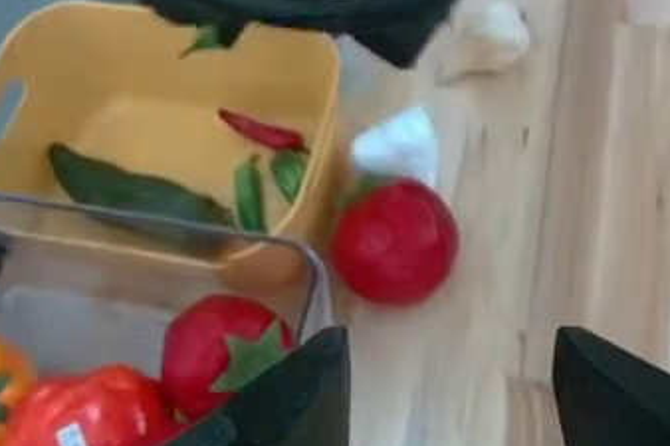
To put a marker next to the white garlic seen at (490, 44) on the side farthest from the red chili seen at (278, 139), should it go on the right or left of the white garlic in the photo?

right

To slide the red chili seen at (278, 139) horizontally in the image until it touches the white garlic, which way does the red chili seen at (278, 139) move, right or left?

right

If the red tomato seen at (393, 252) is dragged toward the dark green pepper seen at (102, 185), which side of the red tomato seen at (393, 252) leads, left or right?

left

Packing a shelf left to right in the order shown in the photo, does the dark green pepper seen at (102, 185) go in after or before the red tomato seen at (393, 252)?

before

